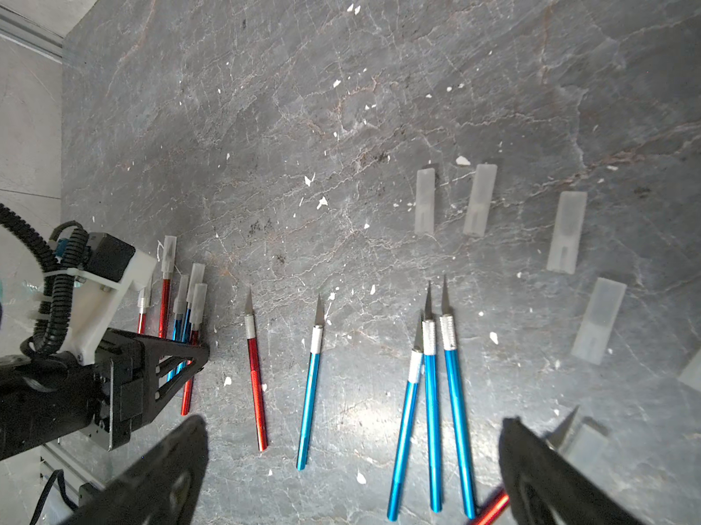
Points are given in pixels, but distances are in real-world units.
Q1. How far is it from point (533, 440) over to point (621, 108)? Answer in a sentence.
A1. The distance from point (533, 440) to point (621, 108) is 6.5 inches.

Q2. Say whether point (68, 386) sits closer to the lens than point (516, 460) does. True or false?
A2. false

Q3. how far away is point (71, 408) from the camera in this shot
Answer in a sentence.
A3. The depth of point (71, 408) is 8.4 inches.

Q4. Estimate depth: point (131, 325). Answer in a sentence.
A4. The distance from the camera to point (131, 325) comes out to 16.1 inches.

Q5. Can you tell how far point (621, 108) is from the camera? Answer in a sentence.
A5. The scene depth at point (621, 108) is 5.9 inches.

